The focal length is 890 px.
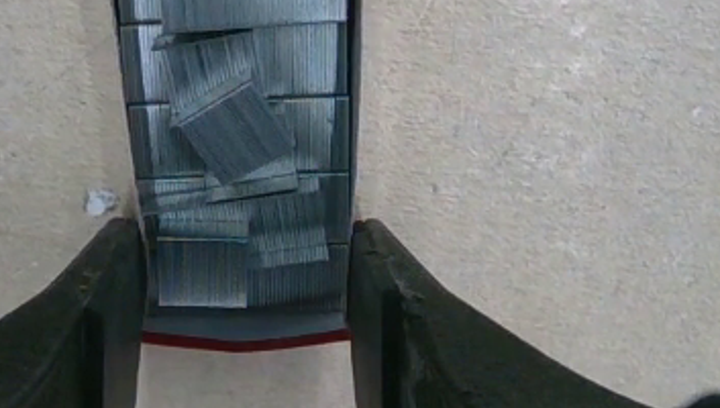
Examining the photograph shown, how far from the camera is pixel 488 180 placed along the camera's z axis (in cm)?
15.5

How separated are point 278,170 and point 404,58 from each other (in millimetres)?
28

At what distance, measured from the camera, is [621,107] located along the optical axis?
0.153 m

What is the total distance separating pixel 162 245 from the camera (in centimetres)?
13.7

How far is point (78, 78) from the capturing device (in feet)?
0.449

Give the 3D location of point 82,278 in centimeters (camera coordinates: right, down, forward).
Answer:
(-3.5, 0.9, 11.0)

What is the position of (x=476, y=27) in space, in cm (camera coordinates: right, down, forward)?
(1.8, -2.8, 14.3)

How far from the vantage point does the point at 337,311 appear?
148 mm

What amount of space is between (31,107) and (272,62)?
1.66 inches

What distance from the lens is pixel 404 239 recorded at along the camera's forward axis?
0.518 feet

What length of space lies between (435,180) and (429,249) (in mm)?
13

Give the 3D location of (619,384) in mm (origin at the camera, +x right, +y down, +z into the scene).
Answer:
(49, 34, 179)

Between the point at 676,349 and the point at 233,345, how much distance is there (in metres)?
0.086

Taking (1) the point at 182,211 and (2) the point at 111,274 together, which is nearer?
(2) the point at 111,274

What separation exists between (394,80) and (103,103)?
4.7 centimetres

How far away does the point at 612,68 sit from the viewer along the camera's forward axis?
0.490 feet

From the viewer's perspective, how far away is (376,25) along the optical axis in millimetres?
140

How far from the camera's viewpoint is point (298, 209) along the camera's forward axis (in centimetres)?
13.9

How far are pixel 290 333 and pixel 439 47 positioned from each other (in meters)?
0.052
